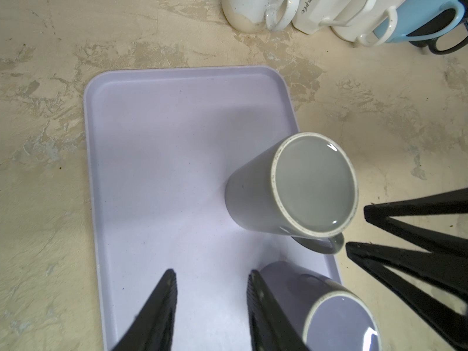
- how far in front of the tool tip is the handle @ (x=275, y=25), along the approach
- 25.1 cm
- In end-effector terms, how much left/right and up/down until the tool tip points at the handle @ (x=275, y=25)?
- right by 8.5 cm, up by 13.1 cm
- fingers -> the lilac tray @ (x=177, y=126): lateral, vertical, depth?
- left by 4.4 cm, up by 2.1 cm, forward by 18.9 cm
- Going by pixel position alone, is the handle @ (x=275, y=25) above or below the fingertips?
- above
